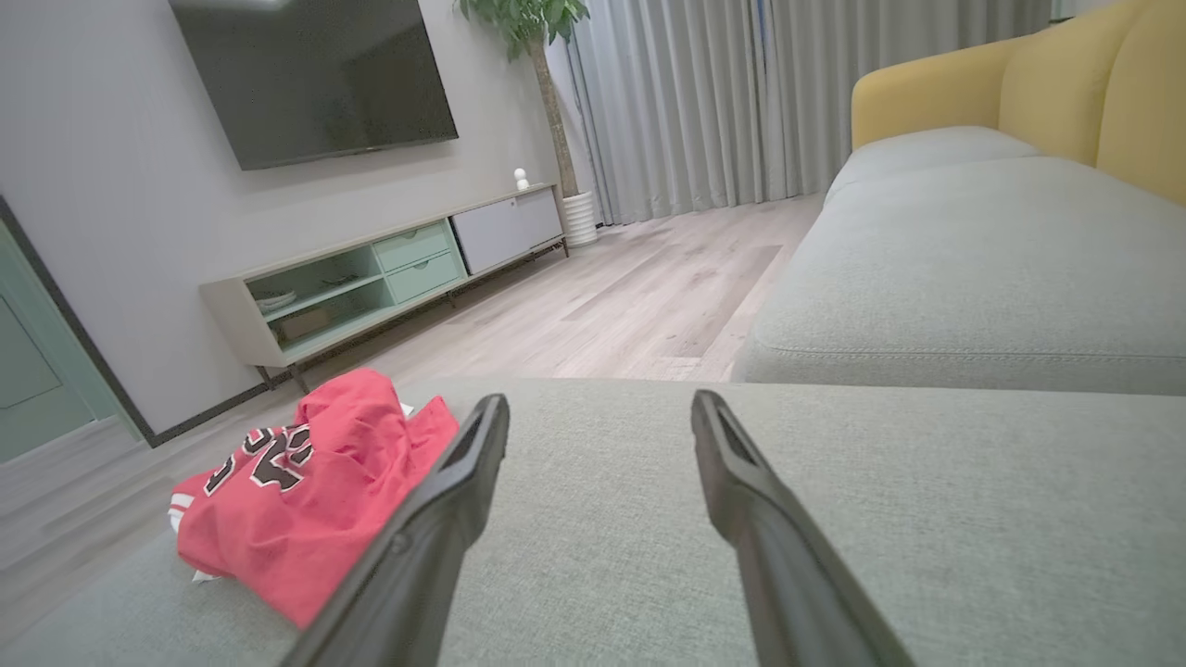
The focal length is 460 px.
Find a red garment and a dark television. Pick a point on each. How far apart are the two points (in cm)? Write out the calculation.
Red garment: at (290, 510), depth ≈ 30.6 cm
Dark television: at (319, 72), depth ≈ 195.2 cm
Gap in the image plane ≈ 171.7 cm
Depth gap = 195.2 − 30.6 = 164.6 cm
Total distance = √(gap in the image plane² + depth gap²) = √(171.7² + 164.6²) = 237.9 cm
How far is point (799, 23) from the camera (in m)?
2.75
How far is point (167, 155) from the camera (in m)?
1.59
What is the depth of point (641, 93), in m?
3.38
